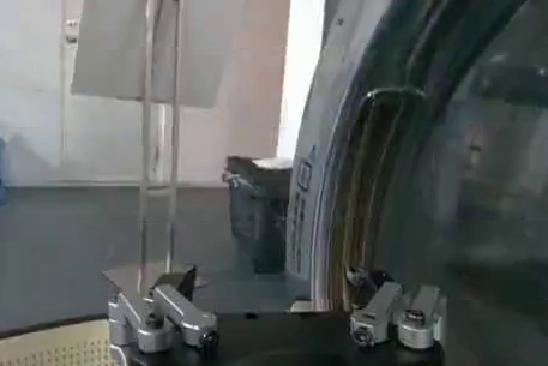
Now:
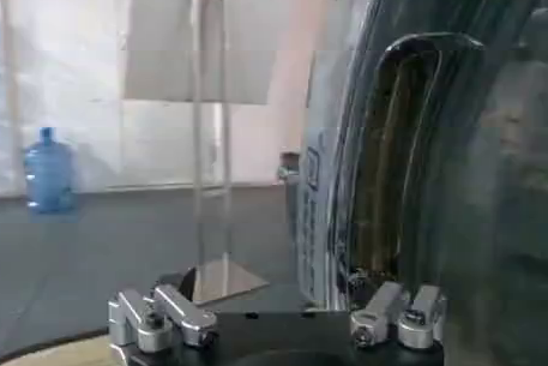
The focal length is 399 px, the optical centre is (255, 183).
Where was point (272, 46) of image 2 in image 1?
[224, 52]
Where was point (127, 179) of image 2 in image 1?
[64, 174]
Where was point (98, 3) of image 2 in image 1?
out of view
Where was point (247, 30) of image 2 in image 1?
[200, 35]
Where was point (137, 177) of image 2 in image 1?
[75, 172]
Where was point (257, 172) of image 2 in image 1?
[200, 173]
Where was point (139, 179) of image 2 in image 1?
[77, 174]
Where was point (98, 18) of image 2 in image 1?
[41, 3]
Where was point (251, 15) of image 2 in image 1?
[205, 20]
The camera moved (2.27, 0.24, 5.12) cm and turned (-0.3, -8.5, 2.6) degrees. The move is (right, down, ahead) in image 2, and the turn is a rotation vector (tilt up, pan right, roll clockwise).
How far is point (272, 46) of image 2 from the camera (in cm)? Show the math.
Same point in image 1: (224, 52)
Lens distortion: small
Corrected for the turn = (224, 52) rotated by (0.3, 8.5, -2.6) degrees = (277, 50)
Parallax in x = 277 - 272 = 5 px, too small to triangulate
Depth: about 168.5 cm
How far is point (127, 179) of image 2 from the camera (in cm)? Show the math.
Same point in image 1: (64, 174)
Lens distortion: small
Corrected for the turn = (64, 174) rotated by (0.3, 8.5, -2.6) degrees = (132, 179)
Parallax in x = 132 - 127 = 5 px, too small to triangulate
Depth: about 379.1 cm
